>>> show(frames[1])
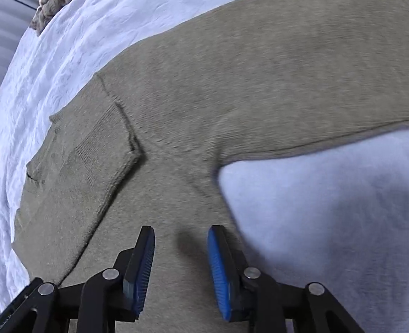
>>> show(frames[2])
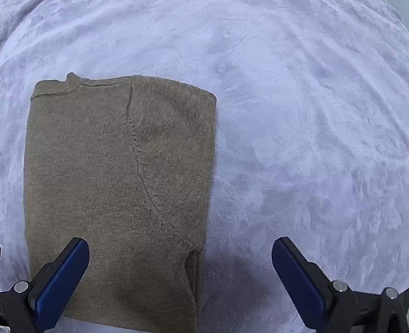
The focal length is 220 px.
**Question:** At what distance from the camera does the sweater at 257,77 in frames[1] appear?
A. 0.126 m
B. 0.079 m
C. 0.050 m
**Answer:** A

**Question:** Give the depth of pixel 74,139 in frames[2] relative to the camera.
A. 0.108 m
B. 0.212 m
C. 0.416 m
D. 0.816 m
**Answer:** B

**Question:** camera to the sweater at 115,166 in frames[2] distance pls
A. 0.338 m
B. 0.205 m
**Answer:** B

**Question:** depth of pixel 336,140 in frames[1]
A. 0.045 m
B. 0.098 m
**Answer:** B

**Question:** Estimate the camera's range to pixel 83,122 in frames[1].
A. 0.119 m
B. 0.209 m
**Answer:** B

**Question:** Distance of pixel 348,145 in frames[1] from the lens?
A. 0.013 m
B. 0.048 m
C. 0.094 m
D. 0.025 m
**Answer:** C

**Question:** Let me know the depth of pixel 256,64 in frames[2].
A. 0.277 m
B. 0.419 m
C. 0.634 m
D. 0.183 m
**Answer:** A

